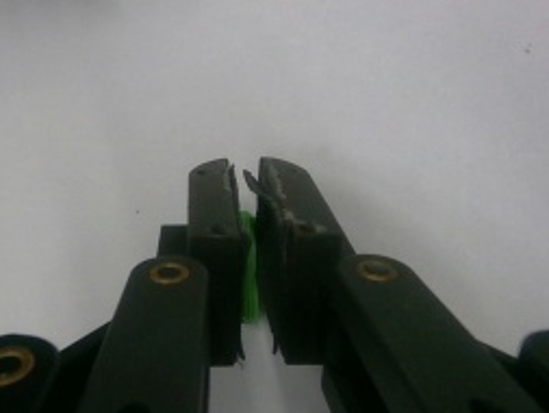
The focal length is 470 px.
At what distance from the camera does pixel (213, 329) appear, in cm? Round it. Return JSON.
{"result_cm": 8}

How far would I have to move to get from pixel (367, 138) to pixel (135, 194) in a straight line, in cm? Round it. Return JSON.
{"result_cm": 6}

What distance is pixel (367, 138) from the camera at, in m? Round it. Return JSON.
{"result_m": 0.11}

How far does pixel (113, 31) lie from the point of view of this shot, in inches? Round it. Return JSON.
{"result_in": 6}

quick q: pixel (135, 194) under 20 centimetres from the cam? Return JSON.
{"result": true}

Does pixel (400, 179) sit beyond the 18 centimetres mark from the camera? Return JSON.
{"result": false}

